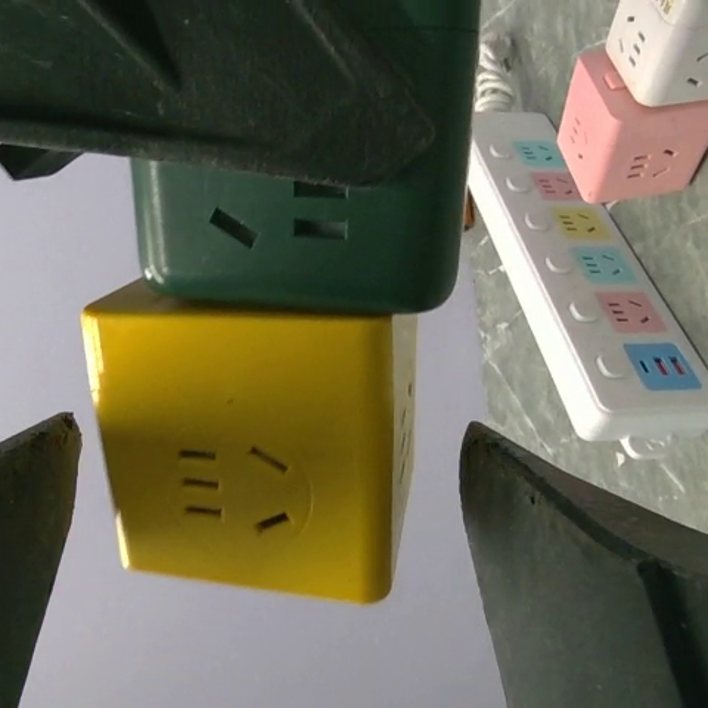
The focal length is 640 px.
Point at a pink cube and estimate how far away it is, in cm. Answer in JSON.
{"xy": [634, 146], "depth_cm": 33.1}
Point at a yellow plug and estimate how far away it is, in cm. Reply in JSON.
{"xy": [252, 401], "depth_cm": 11.4}
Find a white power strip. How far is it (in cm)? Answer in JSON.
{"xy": [639, 391], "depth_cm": 34.2}
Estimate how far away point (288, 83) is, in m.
0.088
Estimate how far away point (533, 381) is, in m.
0.597
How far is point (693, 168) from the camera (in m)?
0.349
